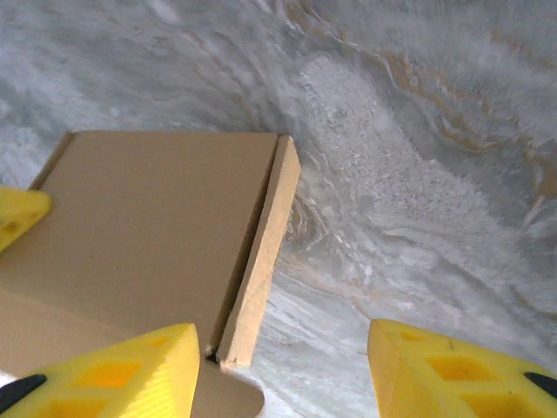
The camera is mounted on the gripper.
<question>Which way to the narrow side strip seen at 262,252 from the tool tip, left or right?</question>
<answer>left</answer>
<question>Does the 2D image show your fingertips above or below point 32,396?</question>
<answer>above</answer>
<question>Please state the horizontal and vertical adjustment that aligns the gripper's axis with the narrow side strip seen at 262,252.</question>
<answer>left by 1.1 centimeters; down by 3.7 centimeters</answer>
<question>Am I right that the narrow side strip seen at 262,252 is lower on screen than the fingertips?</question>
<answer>no</answer>
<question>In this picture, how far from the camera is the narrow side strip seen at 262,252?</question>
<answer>about 20.1 centimeters</answer>
